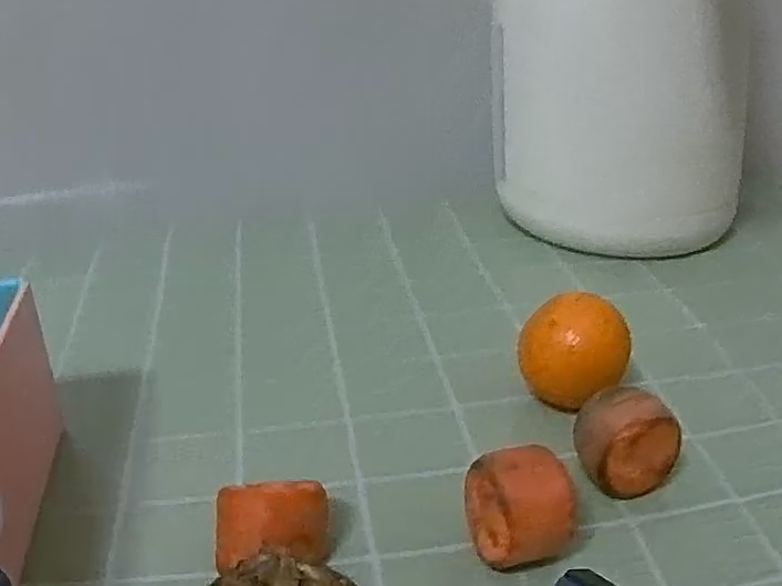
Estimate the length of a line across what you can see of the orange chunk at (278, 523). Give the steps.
Physical size: about 3.1 cm
Edges: (215, 530), (330, 518)
Apparent size = sqrt((330 - 215)^2 + (530 - 518)^2) = 116 px
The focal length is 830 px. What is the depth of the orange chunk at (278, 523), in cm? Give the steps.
Depth = focal length * physical size / apparent size = 830 * 3.1 / 116 = 22.2 cm
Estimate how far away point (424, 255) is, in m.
0.39
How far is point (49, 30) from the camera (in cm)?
42.1
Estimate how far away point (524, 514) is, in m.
0.19
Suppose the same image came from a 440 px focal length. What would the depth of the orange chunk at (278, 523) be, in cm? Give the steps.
Depth = focal length * physical size / apparent size = 440 * 3.1 / 116 = 11.8 cm
